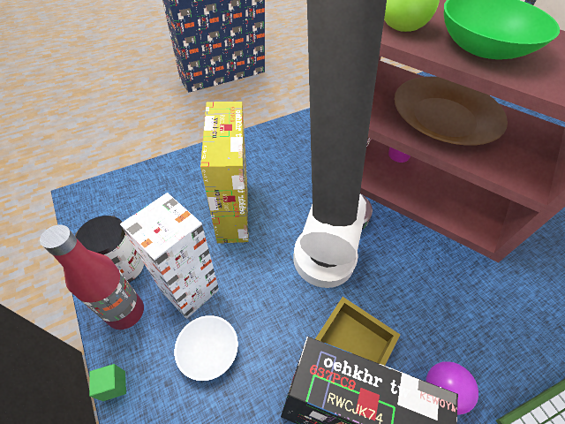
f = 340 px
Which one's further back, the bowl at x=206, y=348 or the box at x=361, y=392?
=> The bowl.
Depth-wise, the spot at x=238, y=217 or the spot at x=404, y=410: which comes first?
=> The spot at x=404, y=410.
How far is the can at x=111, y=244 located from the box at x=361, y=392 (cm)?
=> 39.7 centimeters.
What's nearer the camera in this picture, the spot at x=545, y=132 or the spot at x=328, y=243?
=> The spot at x=328, y=243.
